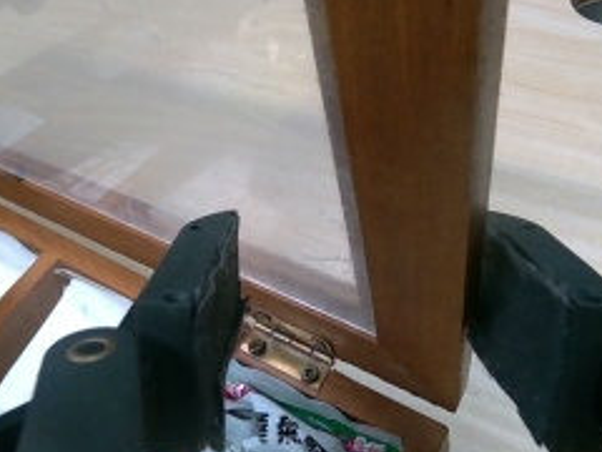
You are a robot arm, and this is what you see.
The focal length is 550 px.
depth at the surface at (289, 53): 0.063 metres
distance between the surface at (289, 227) and the surface at (289, 53): 0.035 metres
the surface at (578, 89) z-depth: 0.236 metres
measured depth of the surface at (445, 166): 0.061 metres
